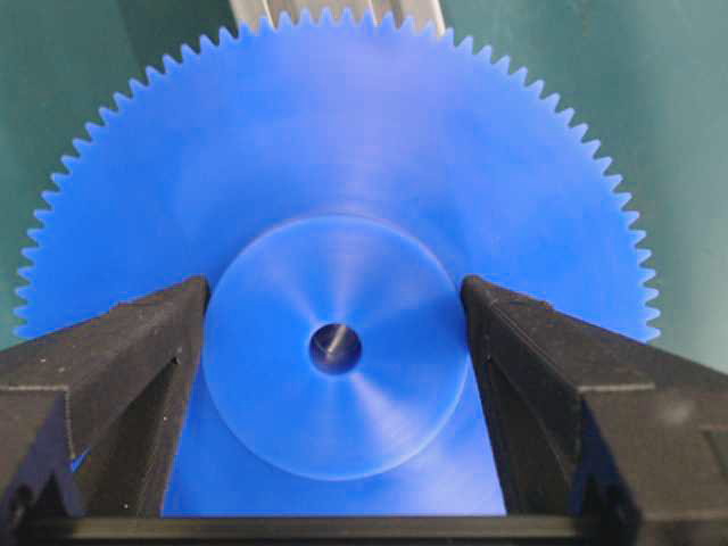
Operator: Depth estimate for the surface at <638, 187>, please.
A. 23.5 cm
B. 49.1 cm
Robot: A.
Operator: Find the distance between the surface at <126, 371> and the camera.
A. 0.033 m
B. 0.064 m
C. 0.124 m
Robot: C.
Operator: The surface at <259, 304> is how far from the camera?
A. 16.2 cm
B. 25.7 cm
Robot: A.
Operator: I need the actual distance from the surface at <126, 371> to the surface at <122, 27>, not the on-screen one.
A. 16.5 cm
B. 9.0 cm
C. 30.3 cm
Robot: A.
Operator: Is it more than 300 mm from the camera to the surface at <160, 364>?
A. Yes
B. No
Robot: B.
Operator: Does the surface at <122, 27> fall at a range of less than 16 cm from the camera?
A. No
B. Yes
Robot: A.
